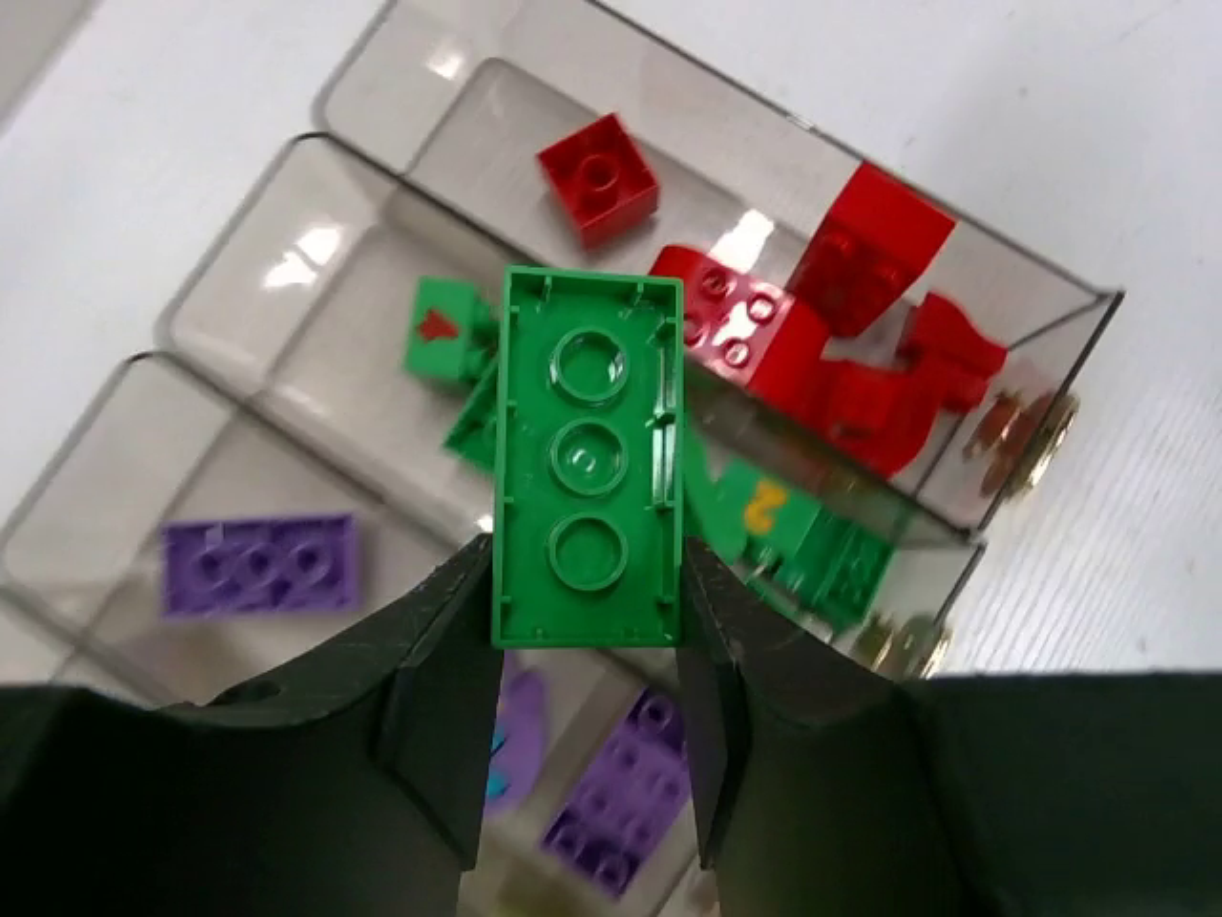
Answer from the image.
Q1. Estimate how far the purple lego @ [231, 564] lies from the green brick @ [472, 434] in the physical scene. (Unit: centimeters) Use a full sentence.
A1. The 3D distance between the green brick @ [472, 434] and the purple lego @ [231, 564] comes to 8.8 centimeters.

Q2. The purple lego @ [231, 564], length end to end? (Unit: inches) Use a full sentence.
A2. The overall length of the purple lego @ [231, 564] works out to 2.5 inches.

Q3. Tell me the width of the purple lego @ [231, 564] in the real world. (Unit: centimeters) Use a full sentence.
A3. The real width of the purple lego @ [231, 564] is roughly 2.9 centimeters.

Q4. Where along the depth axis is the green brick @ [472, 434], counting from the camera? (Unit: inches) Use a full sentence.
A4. Looking through the camera, the green brick @ [472, 434] is about 9.6 inches away.

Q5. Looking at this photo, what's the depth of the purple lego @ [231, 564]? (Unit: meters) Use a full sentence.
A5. The depth of the purple lego @ [231, 564] is 0.239 meters.

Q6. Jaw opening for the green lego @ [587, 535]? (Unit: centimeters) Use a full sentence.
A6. A grasp on the green lego @ [587, 535] requires a jaw opening of about 3.1 centimeters.

